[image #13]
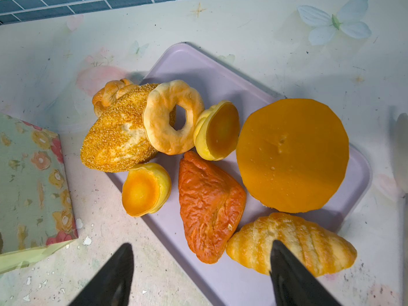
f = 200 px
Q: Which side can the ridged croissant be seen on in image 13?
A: right
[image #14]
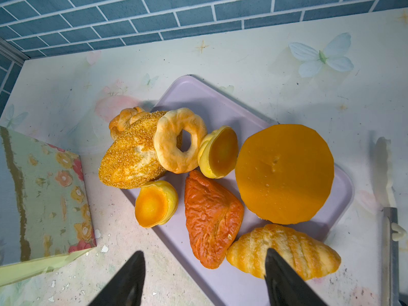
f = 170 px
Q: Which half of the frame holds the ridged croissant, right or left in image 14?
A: right
